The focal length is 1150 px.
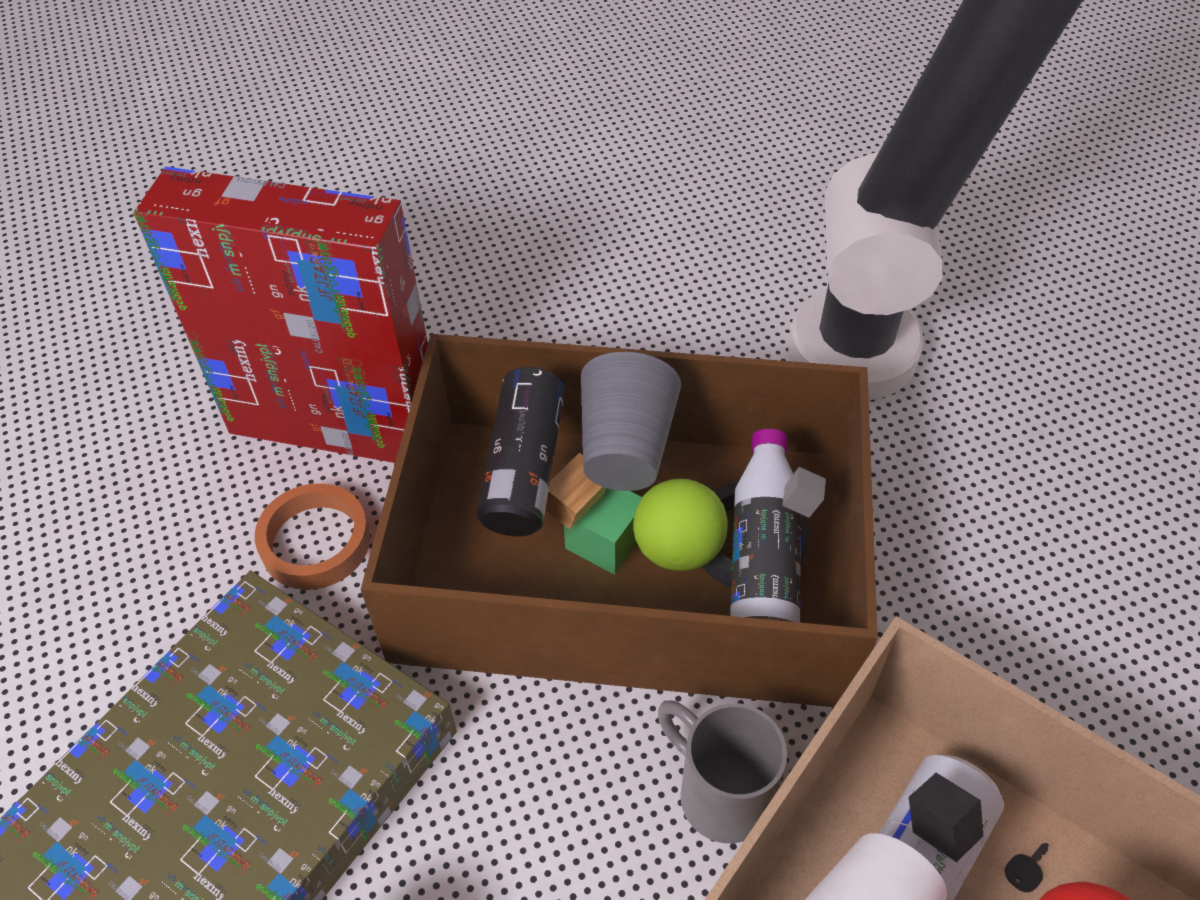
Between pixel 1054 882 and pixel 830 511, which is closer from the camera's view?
pixel 1054 882

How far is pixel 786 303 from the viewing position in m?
1.19

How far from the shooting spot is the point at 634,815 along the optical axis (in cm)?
86.8

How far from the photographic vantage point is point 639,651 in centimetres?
88.0

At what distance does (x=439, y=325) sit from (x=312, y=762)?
0.49 m

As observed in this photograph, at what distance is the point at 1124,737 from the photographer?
902 millimetres

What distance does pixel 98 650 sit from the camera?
0.96 metres

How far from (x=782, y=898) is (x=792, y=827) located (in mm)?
53

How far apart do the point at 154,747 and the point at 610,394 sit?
436mm

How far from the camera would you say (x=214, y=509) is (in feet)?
3.42

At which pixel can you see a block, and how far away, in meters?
[946, 816], 0.752 meters

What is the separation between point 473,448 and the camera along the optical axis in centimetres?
107.7

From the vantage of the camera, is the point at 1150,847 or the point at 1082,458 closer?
the point at 1150,847

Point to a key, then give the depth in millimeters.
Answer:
(1026, 870), 834 millimeters

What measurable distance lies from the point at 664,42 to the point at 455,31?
27.3 cm

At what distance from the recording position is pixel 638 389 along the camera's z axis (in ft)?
3.03

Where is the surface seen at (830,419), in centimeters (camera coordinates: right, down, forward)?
(20.7, -2.7, 102.9)

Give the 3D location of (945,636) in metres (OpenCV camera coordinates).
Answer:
(0.289, 0.156, 0.957)

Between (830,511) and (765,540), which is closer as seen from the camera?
(765,540)
